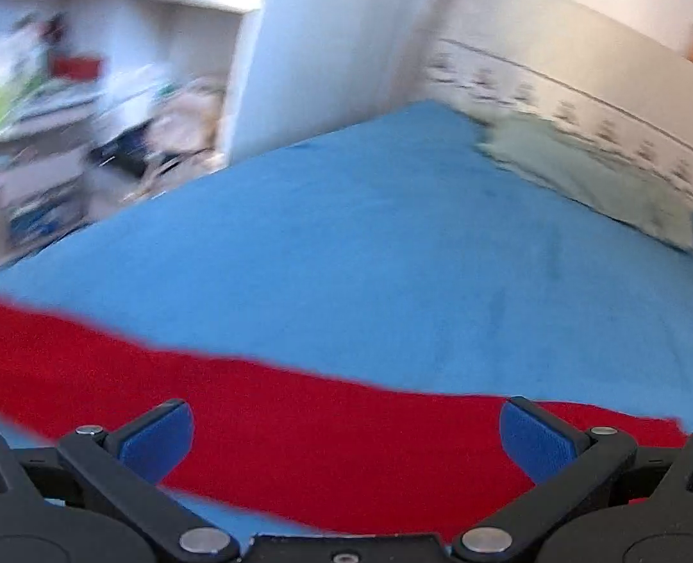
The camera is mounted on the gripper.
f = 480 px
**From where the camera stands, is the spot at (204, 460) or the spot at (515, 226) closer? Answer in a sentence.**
Of the spot at (204, 460) and the spot at (515, 226), the lower depth value goes to the spot at (204, 460).

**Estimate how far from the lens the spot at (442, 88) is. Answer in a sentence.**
From the lens, the spot at (442, 88) is about 1.581 m away.

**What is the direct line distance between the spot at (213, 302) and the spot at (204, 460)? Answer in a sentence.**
From the spot at (213, 302) to the spot at (204, 460) it is 0.159 m.

